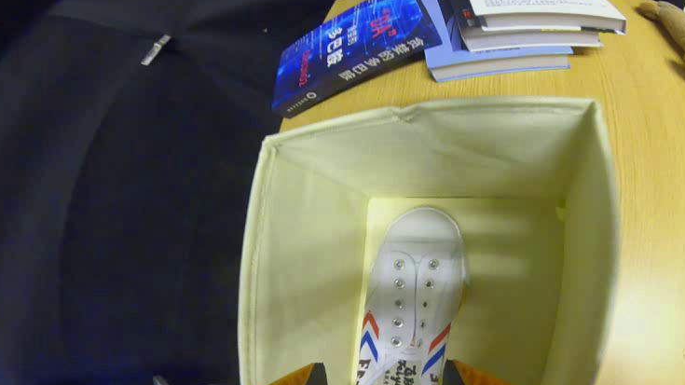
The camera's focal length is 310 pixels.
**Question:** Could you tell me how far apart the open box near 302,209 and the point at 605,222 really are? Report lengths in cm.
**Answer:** 19.5 cm.

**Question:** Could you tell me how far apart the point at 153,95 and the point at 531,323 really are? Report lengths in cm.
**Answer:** 95.0 cm.

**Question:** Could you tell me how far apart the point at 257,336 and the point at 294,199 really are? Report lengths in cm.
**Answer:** 11.2 cm.

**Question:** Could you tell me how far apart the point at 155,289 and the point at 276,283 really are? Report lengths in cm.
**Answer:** 72.1 cm.

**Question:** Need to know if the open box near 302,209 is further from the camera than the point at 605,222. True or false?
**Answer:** True.

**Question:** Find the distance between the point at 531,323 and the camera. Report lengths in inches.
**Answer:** 8.1 in.

